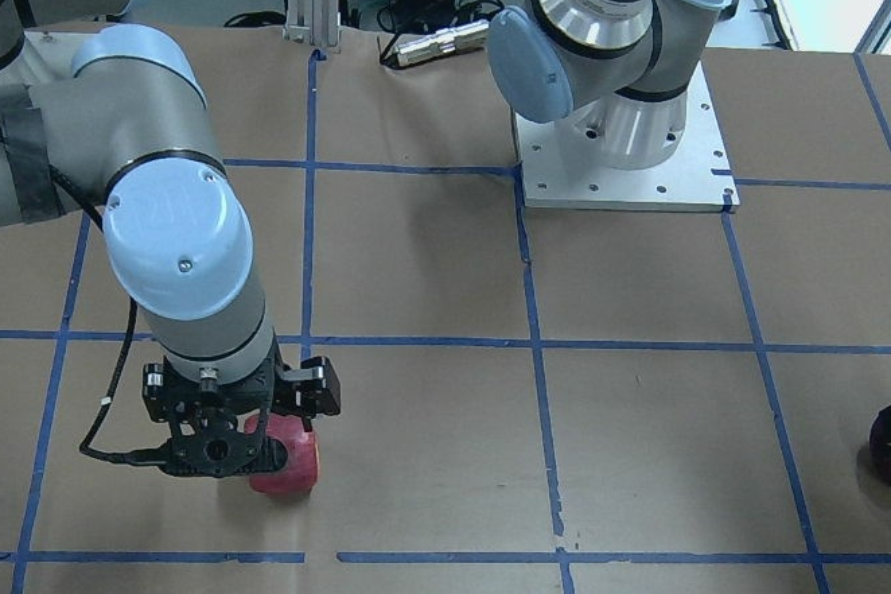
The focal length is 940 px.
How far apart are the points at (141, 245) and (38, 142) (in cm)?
10.5
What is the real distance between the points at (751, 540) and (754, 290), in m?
0.31
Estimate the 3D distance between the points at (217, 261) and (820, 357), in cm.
73.7
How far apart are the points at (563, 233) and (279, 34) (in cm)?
45.3
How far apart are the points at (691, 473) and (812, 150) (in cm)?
50.1
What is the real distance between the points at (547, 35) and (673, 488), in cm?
44.4
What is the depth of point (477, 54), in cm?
118.1
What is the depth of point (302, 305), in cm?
99.1
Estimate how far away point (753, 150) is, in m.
1.14
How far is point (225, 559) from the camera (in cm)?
85.4
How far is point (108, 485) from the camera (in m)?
0.88
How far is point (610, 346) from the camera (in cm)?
98.3
